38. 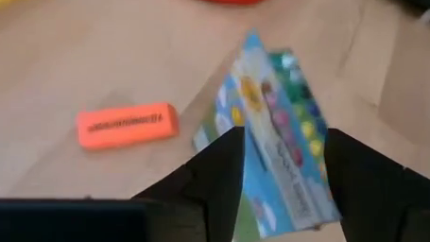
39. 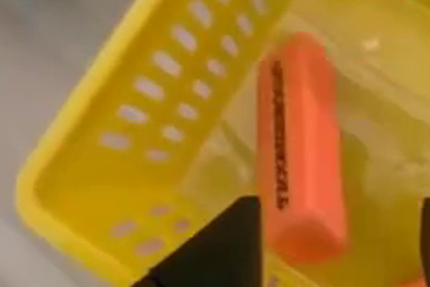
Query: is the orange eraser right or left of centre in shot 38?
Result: Left.
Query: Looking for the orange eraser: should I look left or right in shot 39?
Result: Right.
